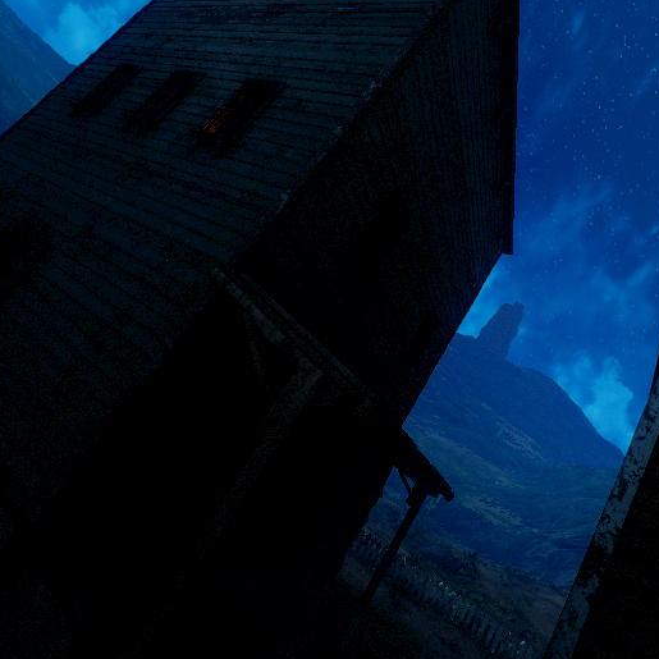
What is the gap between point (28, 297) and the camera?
232 inches

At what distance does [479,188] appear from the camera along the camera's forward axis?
9314 mm

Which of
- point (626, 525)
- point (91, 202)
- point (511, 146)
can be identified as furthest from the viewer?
point (511, 146)

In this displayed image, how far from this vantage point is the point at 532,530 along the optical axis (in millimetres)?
46262

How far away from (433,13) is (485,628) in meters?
17.6

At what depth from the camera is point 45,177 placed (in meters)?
7.50

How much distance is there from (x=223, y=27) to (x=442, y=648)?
16.3 m

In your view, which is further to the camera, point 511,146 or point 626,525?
point 511,146

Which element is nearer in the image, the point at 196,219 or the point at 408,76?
the point at 196,219

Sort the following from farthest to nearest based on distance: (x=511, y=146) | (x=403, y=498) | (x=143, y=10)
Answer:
(x=403, y=498)
(x=143, y=10)
(x=511, y=146)

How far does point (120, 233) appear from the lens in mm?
5839

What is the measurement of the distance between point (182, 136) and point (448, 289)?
267 inches

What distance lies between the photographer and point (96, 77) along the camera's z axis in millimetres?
8939

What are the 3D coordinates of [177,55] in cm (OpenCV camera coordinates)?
(-292, -530, 807)

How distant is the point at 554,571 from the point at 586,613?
1637 inches

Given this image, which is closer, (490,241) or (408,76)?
(408,76)

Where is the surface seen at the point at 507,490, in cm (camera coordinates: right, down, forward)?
(2644, 2383, 5926)

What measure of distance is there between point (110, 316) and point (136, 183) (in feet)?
7.94

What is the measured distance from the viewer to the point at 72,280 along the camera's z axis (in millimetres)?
5738

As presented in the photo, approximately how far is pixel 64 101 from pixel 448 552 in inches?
1082

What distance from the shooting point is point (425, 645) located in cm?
1104

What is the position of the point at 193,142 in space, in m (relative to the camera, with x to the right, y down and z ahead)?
(-2.01, -2.80, 6.24)

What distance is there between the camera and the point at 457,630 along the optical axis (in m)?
13.6
